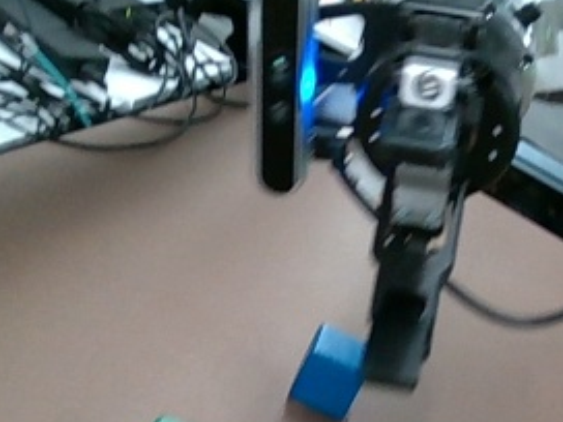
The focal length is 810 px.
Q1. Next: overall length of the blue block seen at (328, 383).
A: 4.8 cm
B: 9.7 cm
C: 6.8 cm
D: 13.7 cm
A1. C

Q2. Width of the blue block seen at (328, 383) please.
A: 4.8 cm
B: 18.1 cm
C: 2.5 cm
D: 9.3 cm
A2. A

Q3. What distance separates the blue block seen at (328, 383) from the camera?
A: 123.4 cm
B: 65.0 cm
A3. B

